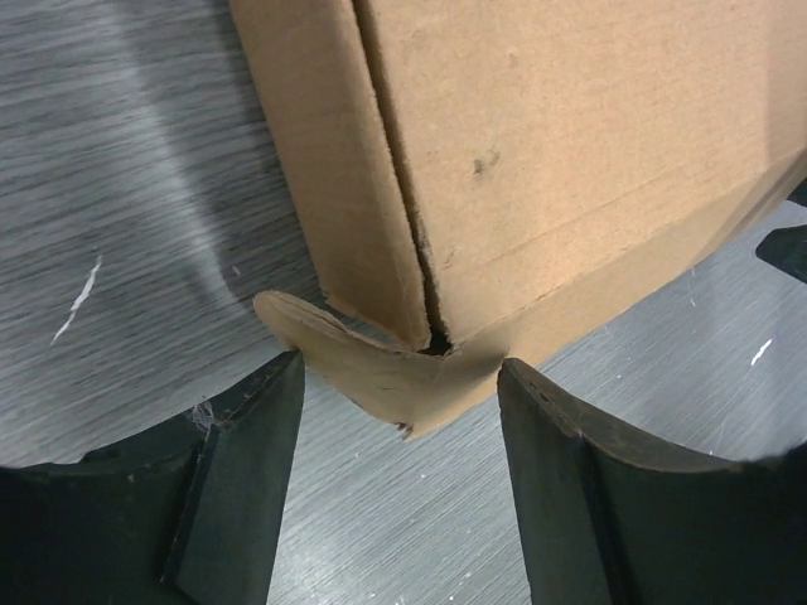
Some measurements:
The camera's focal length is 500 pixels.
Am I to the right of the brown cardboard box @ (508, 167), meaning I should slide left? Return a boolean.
False

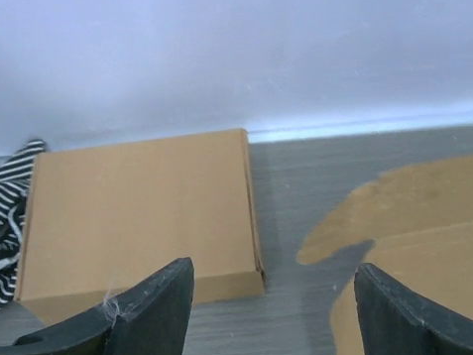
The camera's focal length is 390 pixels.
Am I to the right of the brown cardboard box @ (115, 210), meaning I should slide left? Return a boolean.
True

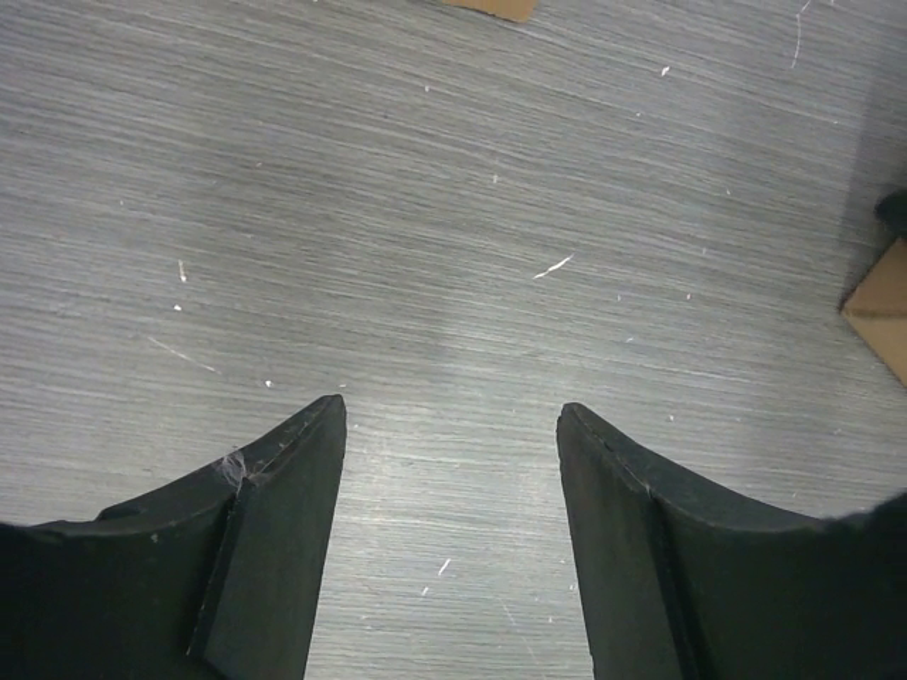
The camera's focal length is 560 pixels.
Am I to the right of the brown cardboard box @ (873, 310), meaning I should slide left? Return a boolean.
False

